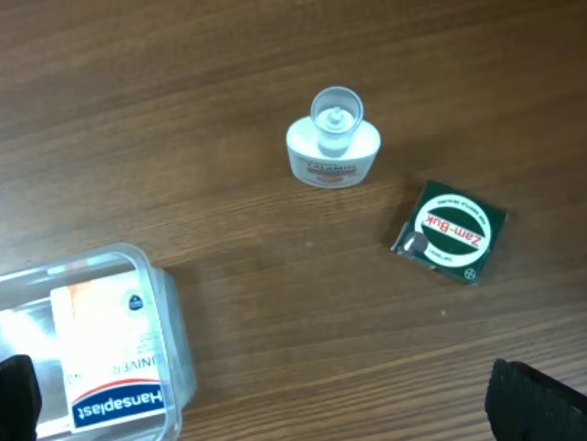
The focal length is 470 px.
Input: To push the dark green square Zam-Buk packet at (x=447, y=237) away from the small white-capped bottle at (x=331, y=139), should I put my hand on the right or left side of the dark green square Zam-Buk packet at (x=447, y=237), as seen from the camera?
Output: Left.
Input: If you read the image row by row starting at the bottom edge, which of the small white-capped bottle at (x=331, y=139) or the dark green square Zam-Buk packet at (x=447, y=237) comes up first?
Output: The dark green square Zam-Buk packet.
Input: Someone named the side of the small white-capped bottle at (x=331, y=139) that the dark green square Zam-Buk packet at (x=447, y=237) is on and got it right. Which side did they name, right or left?
Output: Right.
